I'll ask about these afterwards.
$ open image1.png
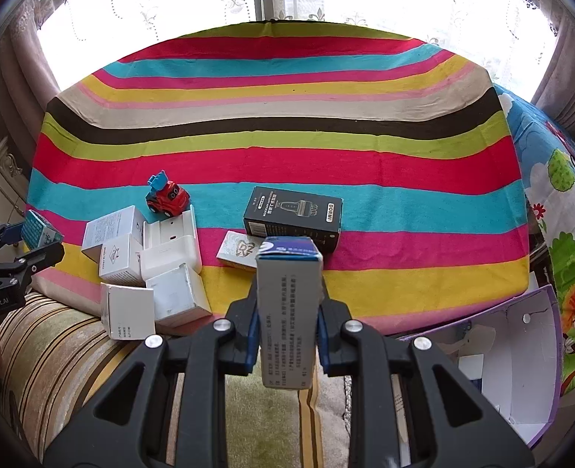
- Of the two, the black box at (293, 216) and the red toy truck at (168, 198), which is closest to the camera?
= black box
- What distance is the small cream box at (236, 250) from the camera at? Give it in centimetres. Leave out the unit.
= 20.7
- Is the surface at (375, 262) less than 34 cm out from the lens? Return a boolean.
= True
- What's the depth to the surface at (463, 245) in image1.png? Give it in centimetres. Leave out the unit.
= 21.3
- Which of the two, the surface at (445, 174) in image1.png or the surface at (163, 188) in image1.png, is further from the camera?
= surface at (445, 174) in image1.png
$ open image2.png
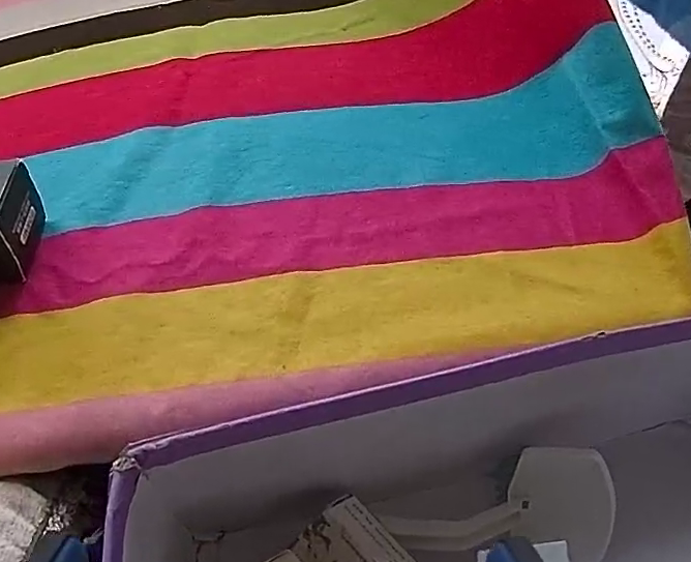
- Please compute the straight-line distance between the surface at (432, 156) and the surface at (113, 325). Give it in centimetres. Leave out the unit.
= 16.5
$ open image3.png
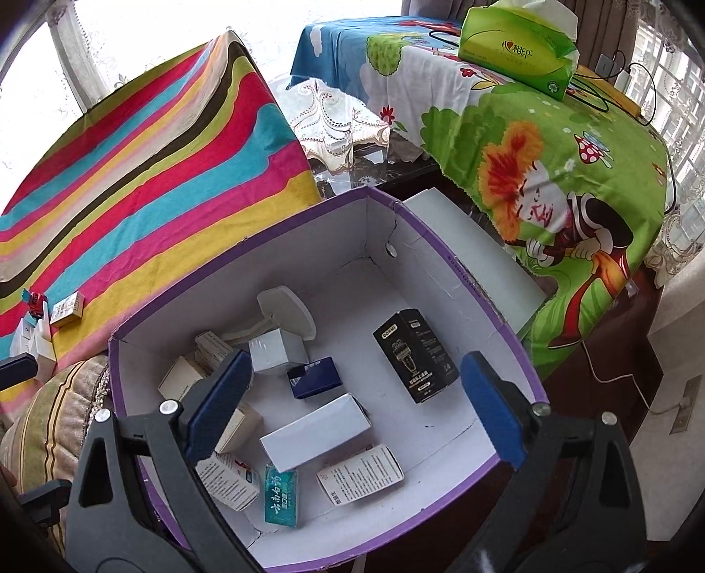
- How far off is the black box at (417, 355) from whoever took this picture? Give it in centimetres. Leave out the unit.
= 23.8
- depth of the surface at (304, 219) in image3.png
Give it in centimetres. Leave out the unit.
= 23.3
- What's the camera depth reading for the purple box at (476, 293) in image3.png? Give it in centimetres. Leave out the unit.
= 19.0
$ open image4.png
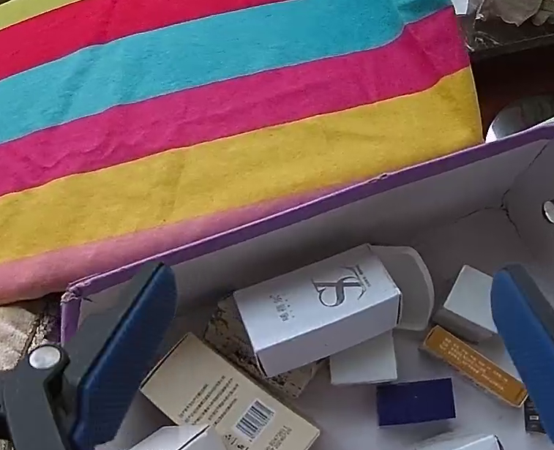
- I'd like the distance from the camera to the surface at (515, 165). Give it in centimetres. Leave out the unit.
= 26.2
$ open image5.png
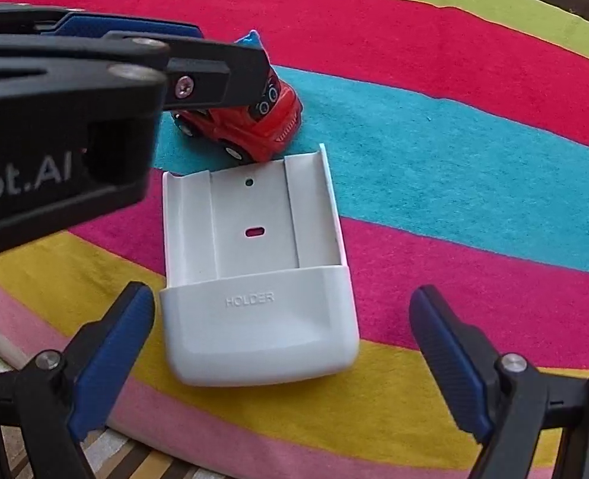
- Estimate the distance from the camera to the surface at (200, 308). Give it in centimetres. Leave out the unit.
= 11.3
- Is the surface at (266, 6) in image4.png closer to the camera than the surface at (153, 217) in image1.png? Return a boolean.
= False
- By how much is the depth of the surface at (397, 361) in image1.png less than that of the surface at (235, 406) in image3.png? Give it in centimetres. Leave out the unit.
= 2.8
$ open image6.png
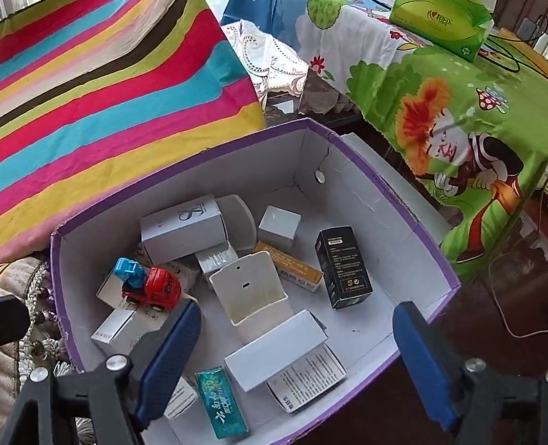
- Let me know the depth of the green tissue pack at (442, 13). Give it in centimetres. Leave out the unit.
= 27.9
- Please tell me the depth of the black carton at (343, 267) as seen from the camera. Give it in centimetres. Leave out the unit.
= 31.4
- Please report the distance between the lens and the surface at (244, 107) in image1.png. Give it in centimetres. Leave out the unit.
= 37.1
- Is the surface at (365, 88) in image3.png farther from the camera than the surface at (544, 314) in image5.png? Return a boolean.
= True
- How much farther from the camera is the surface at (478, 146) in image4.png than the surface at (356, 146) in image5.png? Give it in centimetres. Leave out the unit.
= 7.4
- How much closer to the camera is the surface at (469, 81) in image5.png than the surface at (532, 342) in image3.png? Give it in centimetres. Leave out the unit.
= 9.9
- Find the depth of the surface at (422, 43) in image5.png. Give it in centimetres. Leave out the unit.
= 15.9
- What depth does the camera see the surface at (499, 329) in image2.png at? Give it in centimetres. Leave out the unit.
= 23.9
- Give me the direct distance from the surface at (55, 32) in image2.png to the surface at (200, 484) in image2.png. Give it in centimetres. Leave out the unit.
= 33.4
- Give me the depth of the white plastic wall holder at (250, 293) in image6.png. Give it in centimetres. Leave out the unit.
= 30.1
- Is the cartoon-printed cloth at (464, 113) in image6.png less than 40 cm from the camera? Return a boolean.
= True
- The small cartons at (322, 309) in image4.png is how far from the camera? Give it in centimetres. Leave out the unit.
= 23.7
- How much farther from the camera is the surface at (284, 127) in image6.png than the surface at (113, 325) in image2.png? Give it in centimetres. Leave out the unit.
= 8.3
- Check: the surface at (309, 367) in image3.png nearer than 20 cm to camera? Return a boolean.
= False
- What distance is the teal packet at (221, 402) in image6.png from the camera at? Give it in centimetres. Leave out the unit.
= 24.3
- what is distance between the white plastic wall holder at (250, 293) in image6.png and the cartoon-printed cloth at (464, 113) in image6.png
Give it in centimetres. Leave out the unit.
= 30.9
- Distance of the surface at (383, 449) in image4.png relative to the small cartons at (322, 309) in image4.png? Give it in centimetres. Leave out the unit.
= 12.2
